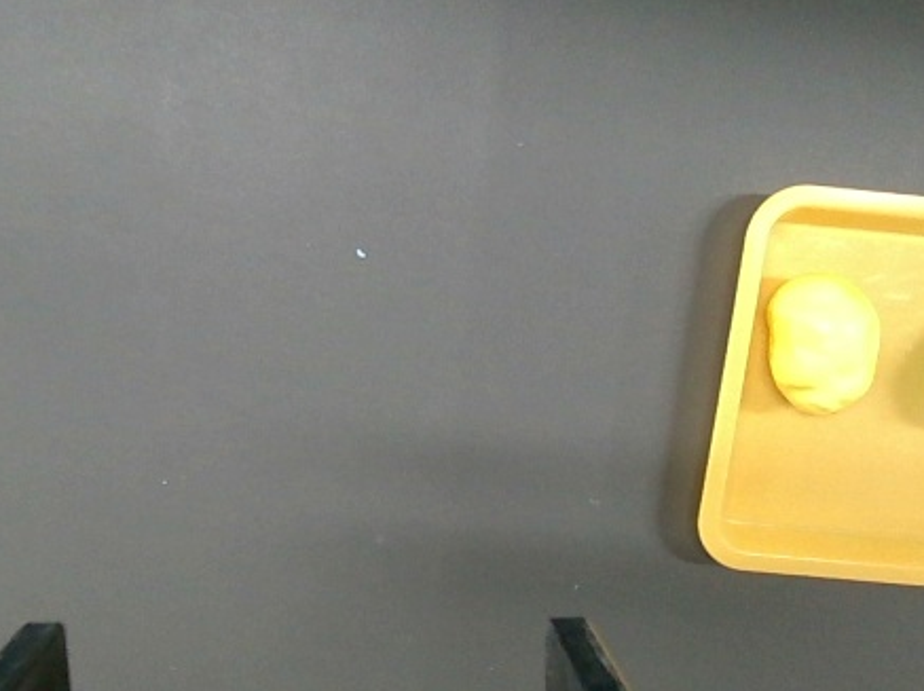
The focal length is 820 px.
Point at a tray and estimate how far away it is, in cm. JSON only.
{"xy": [863, 514], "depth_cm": 58.5}
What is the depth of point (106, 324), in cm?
57.2
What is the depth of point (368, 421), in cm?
58.2
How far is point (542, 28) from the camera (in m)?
0.538
